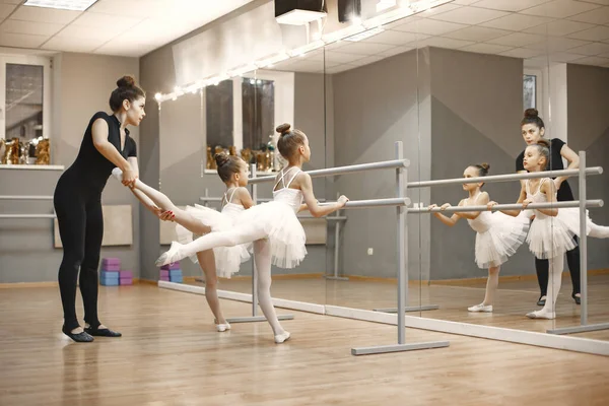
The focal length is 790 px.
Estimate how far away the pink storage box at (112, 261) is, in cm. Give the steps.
Edges: (101, 261), (120, 261)
Actual span ≈ 19.2 cm
Apparent span = 120 − 101 = 19 px
Distance from the camera = focal length × actual span / apparent span = 790 × 19.2 / 19 = 798.3 cm
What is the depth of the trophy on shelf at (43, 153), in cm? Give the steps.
Edges: (43, 138), (44, 165)
Actual span ≈ 28.2 cm
Apparent span = √((44 − 43)² + (165 − 138)²) = 27 px
Distance from the camera = focal length × actual span / apparent span = 790 × 28.2 / 27 = 825.1 cm
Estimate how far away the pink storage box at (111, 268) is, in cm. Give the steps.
Edges: (101, 268), (120, 268)
Actual span ≈ 20.0 cm
Apparent span = 120 − 101 = 19 px
Distance from the camera = focal length × actual span / apparent span = 790 × 20.0 / 19 = 831.6 cm
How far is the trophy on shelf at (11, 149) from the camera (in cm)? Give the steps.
Edges: (13, 138), (13, 164)
Actual span ≈ 27.0 cm
Apparent span = 164 − 138 = 26 px
Distance from the camera = focal length × actual span / apparent span = 790 × 27.0 / 26 = 820.4 cm
